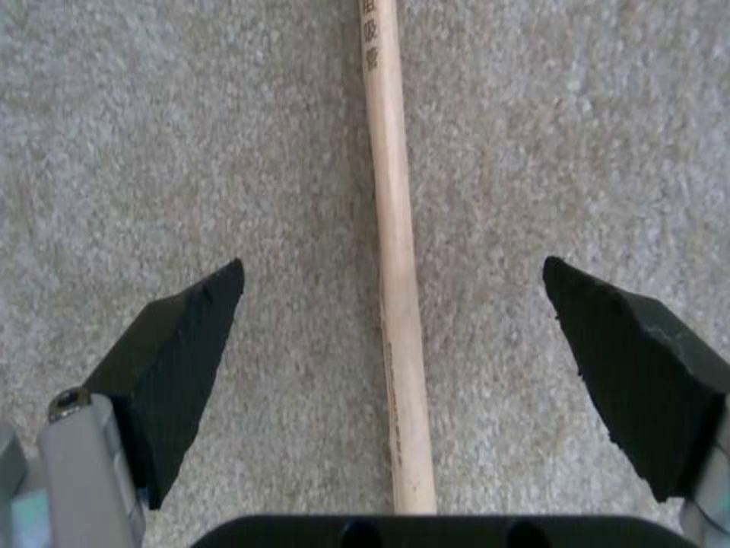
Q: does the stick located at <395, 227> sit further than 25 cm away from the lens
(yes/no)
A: no
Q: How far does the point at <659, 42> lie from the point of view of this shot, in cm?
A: ~13.8 cm
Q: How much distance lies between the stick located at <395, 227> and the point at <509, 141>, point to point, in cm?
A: ~5.1 cm
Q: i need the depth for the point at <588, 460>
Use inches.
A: ~5.9 in
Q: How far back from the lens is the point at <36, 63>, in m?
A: ~0.139 m
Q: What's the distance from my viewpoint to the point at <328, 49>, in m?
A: ~0.139 m
